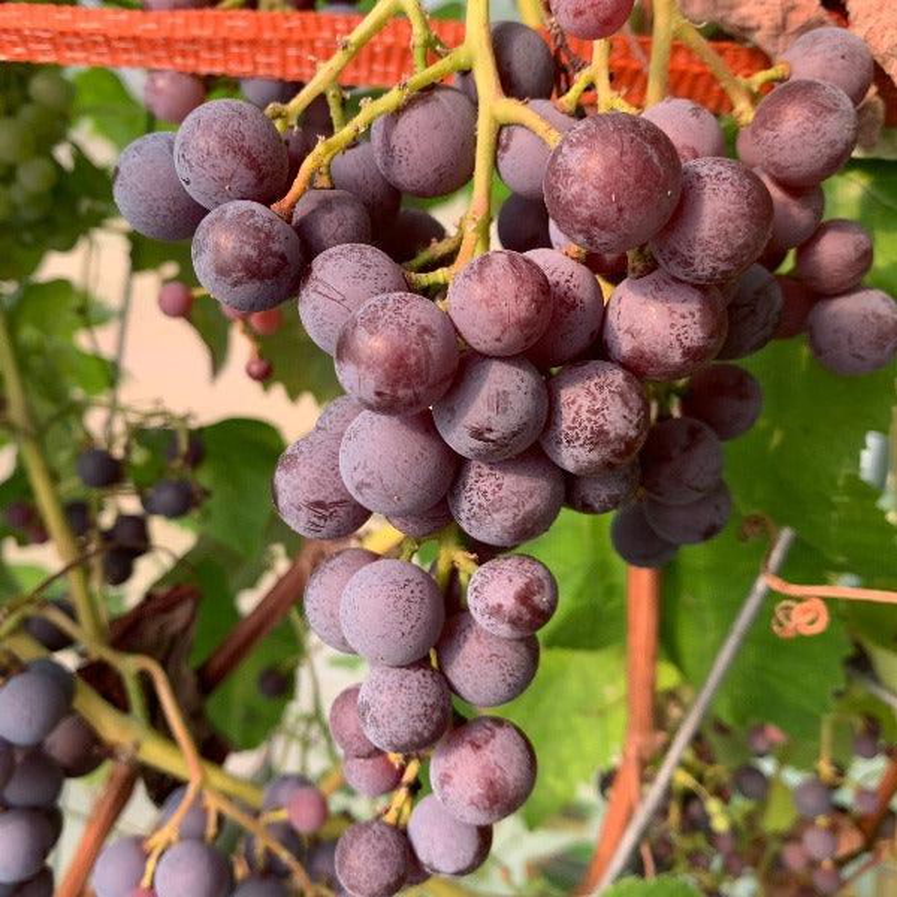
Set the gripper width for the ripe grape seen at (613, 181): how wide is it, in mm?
18 millimetres.

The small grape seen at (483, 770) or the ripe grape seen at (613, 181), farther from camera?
The small grape.

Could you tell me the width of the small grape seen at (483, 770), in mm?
16 millimetres.

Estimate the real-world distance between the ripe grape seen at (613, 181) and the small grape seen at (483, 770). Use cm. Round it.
10 centimetres.

